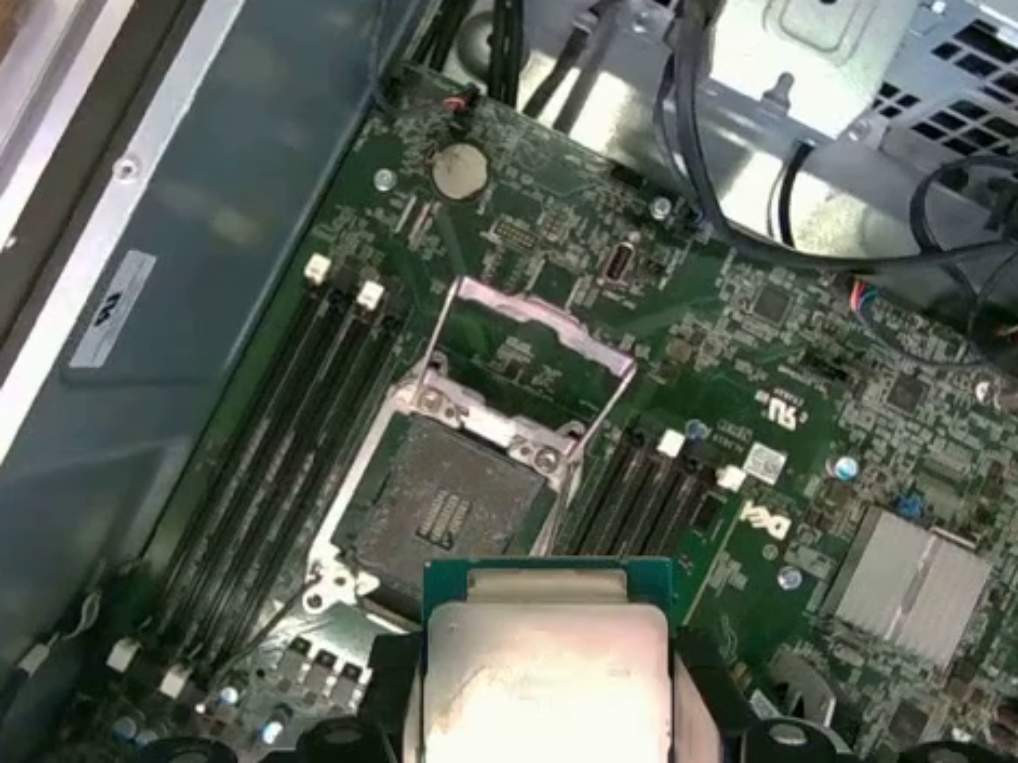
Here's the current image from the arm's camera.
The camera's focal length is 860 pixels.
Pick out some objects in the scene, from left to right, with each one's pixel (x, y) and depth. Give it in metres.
black memory slot: [212, 504], 0.303 m
black memory slot: [327, 383], 0.304 m
black memory slot: [331, 433], 0.306 m
black memory slot: [610, 526], 0.303 m
black memory slot: [630, 446], 0.302 m
black memory slot: [645, 513], 0.303 m
black memory slot: [677, 513], 0.301 m
black cable: [802, 152], 0.320 m
silver heatsink: [917, 591], 0.296 m

